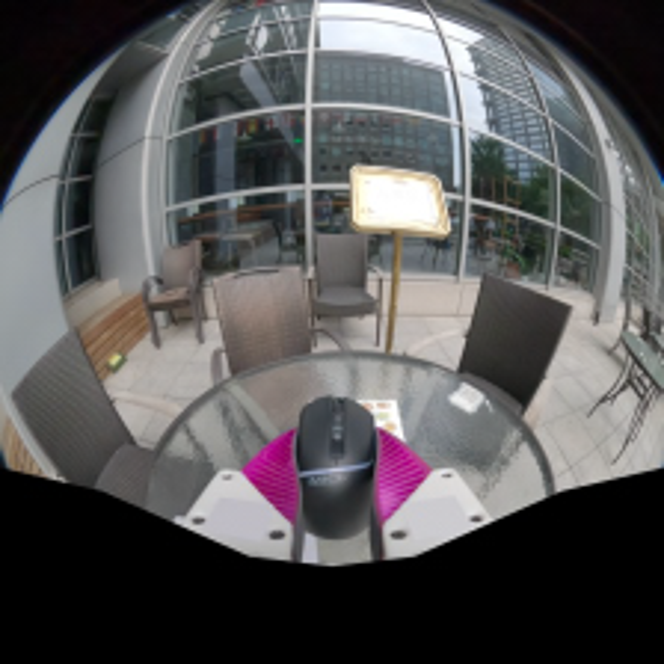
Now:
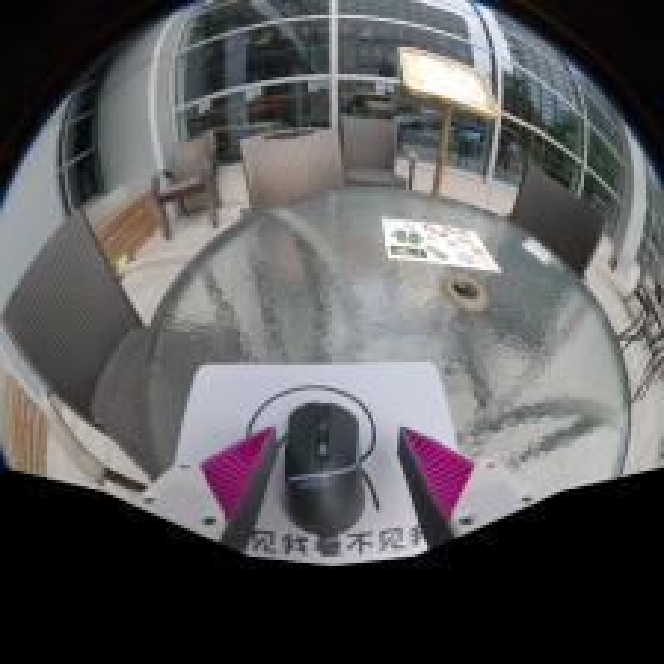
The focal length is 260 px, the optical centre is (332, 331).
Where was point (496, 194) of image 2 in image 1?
[469, 291]
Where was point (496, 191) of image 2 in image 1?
[469, 288]
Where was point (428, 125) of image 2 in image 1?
hidden
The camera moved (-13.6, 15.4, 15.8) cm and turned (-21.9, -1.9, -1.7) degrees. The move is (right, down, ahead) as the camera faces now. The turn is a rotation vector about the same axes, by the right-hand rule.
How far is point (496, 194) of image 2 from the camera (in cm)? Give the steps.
Same point in image 1: (469, 291)
Lens distortion: too large to triangulate
Depth: about 226.0 cm
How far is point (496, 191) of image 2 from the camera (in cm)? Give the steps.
Same point in image 1: (469, 288)
Lens distortion: too large to triangulate
Depth: about 223.3 cm
